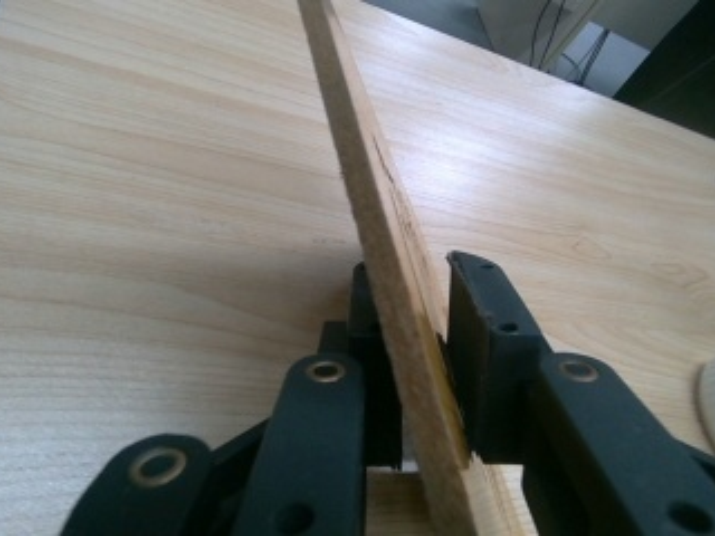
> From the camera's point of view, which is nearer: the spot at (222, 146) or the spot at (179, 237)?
the spot at (179, 237)
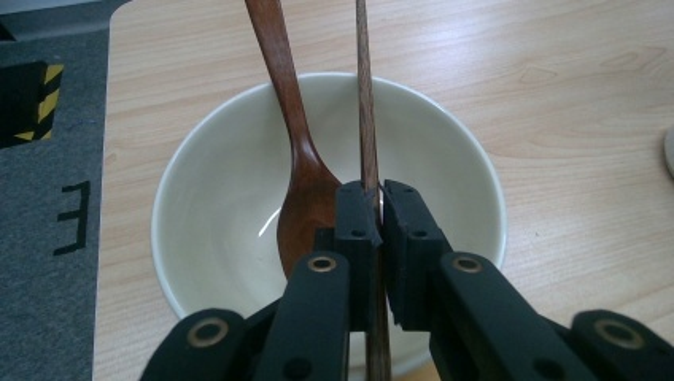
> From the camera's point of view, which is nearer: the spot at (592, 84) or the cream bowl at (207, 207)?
the cream bowl at (207, 207)
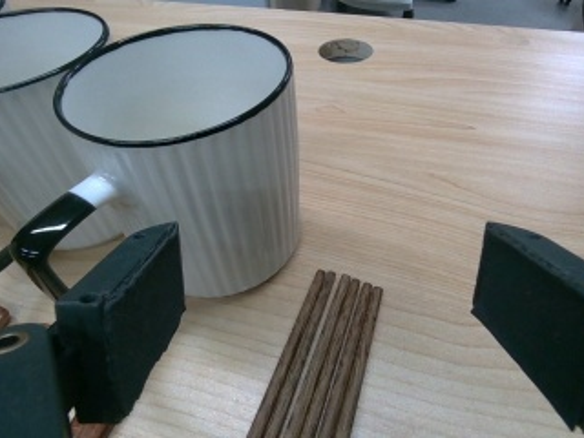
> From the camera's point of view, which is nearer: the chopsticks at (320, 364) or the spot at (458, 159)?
the chopsticks at (320, 364)
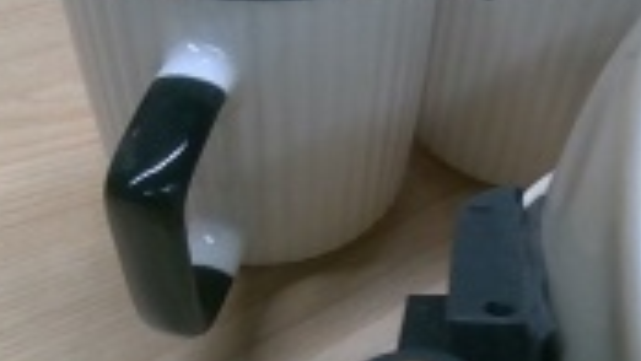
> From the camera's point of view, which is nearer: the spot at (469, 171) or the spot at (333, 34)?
the spot at (333, 34)
